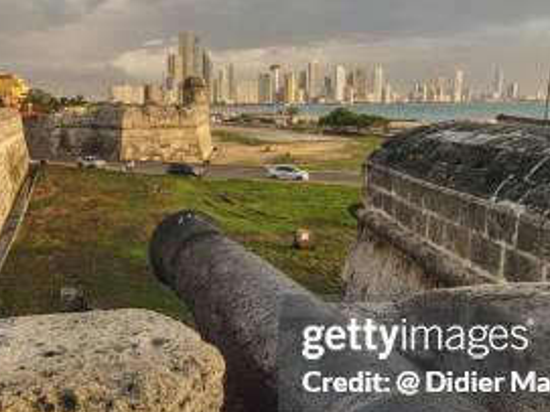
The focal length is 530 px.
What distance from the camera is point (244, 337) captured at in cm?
207

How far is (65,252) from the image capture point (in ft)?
36.4

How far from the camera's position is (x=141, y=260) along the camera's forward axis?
11.0 m

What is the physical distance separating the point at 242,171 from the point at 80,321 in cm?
2989

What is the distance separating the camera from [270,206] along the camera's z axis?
1940 cm

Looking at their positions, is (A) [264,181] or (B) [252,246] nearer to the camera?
(B) [252,246]

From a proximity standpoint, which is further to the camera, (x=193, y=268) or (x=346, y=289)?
(x=346, y=289)

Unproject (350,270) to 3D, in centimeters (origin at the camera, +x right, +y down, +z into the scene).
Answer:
(86, 81, 688)

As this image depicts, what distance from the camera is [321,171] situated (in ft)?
103

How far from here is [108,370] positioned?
107cm

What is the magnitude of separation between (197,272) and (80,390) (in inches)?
73.5

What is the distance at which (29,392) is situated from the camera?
975 mm

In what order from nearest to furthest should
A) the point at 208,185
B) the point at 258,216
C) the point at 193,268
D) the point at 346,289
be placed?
1. the point at 193,268
2. the point at 346,289
3. the point at 258,216
4. the point at 208,185

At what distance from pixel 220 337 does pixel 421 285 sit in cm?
331

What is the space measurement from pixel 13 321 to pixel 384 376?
1.05 meters

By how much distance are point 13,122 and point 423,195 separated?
1787 centimetres

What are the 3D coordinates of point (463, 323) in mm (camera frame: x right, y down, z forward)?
(614, 403, 1965)

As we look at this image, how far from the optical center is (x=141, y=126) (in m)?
32.8

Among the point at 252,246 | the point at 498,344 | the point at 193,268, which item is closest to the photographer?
the point at 498,344

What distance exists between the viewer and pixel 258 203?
1974cm

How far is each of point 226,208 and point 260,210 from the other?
119 centimetres

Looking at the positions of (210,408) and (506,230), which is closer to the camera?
(210,408)

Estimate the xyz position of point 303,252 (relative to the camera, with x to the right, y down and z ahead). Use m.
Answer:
(0.57, 1.13, 13.07)
